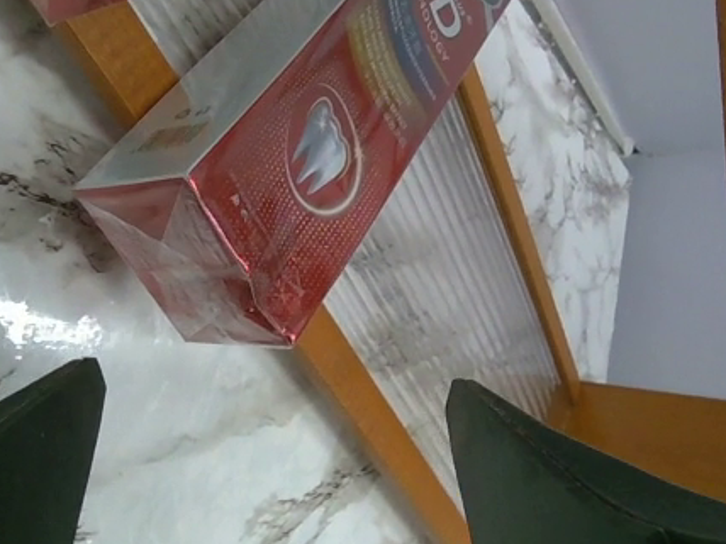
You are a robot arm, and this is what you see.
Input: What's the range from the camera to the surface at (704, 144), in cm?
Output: Depth: 69.6 centimetres.
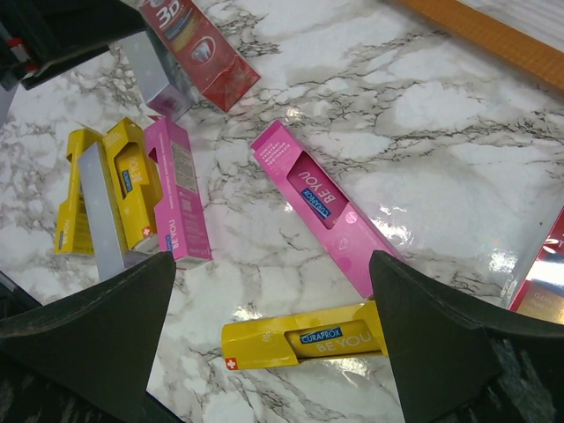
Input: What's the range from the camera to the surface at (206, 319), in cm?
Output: Depth: 33.3 centimetres.
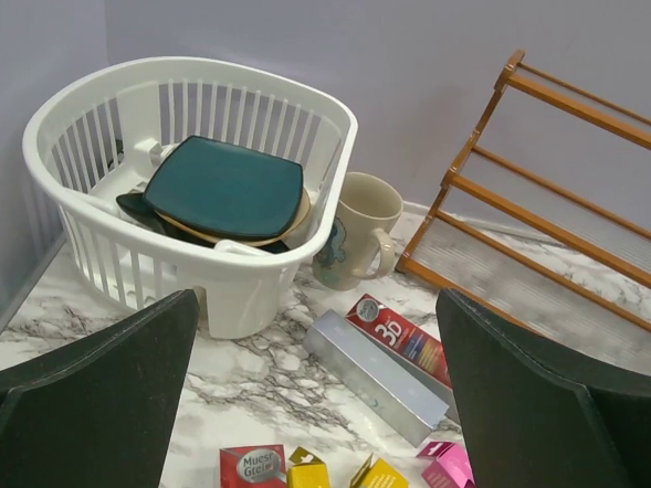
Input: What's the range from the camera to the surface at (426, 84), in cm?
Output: Depth: 66.8 centimetres.
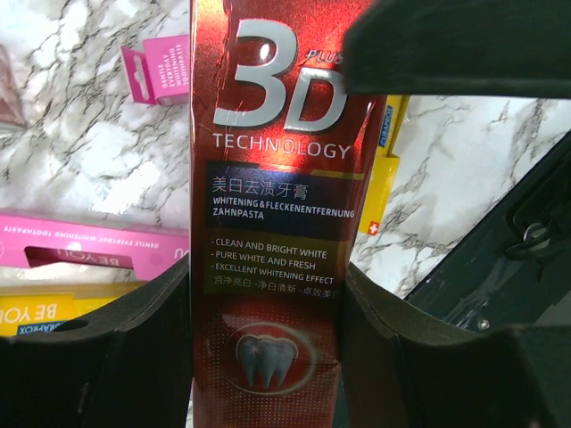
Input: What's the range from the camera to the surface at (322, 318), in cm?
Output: Depth: 9.9 centimetres.
